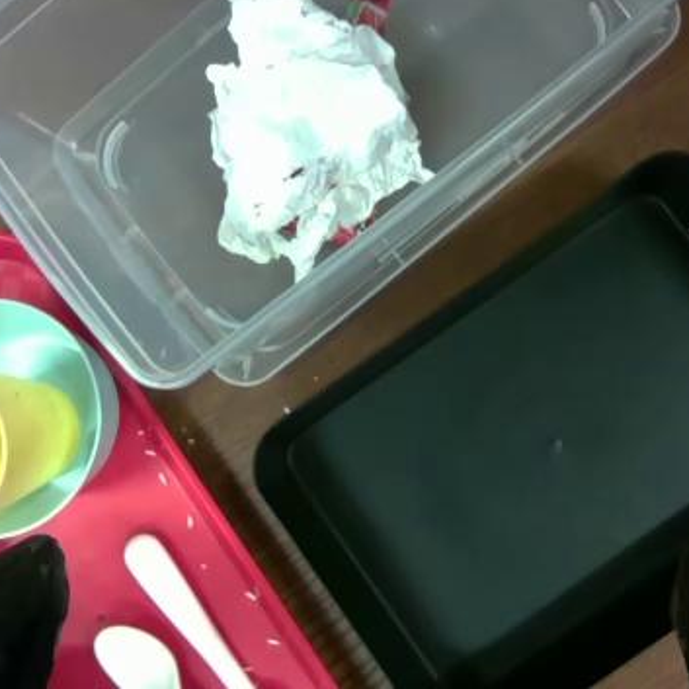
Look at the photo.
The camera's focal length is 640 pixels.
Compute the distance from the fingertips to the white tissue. 25.8 centimeters
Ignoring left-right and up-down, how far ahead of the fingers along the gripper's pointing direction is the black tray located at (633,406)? 22.1 centimeters
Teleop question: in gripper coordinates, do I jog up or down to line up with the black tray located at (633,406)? down
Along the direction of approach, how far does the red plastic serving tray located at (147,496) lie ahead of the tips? 21.1 centimeters
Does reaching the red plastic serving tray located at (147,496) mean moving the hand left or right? left
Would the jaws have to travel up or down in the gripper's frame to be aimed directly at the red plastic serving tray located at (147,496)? down
